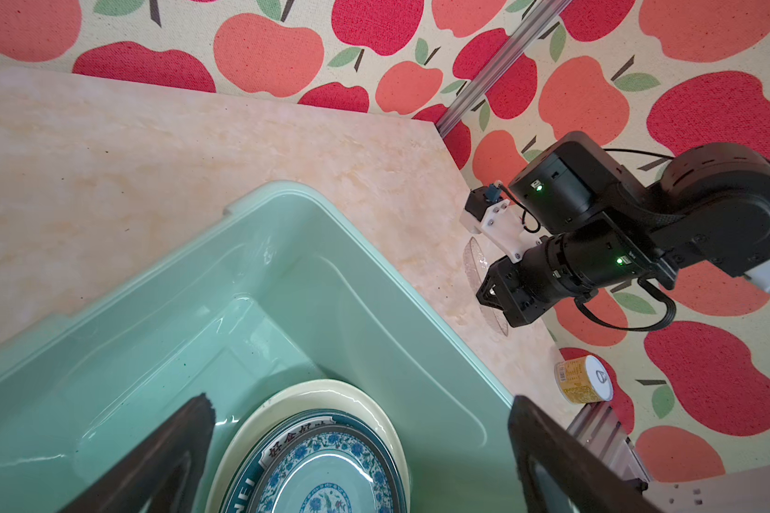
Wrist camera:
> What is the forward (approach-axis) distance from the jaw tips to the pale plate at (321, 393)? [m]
0.171
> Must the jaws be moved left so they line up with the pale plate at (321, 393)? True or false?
True.
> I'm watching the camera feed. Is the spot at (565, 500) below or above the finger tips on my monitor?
Below.
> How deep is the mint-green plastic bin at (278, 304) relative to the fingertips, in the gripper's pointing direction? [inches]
9.0
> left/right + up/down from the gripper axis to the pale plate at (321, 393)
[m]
0.043 to the left, 0.217 down
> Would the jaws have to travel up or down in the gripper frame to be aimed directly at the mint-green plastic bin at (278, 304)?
down
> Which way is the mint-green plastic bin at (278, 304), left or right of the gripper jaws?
left
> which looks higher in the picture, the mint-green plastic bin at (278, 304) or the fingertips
The mint-green plastic bin at (278, 304).
